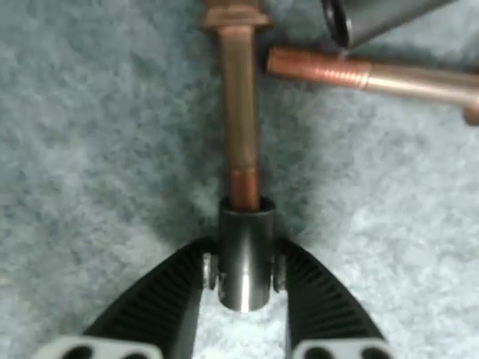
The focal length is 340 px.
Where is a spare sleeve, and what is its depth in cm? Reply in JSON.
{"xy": [374, 15], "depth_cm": 8.9}
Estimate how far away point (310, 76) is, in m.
0.10
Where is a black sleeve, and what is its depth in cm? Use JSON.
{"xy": [246, 225], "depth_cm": 10.3}
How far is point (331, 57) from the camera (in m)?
0.10
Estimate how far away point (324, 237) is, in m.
0.13
